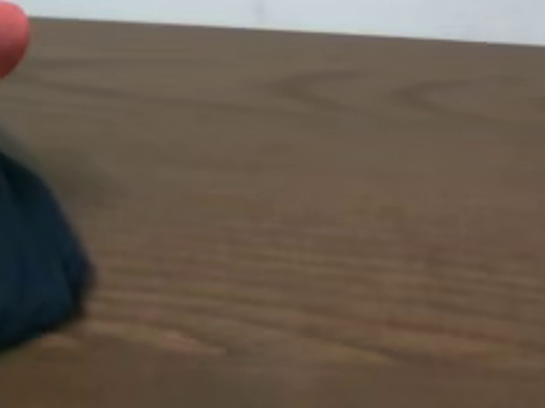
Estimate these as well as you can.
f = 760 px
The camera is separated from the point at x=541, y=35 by 59.4 centimeters.
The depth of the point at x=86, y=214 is 41.1 centimeters.
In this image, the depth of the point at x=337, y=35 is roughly 60.6 centimeters.
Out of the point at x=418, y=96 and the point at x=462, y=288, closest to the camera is the point at x=462, y=288.
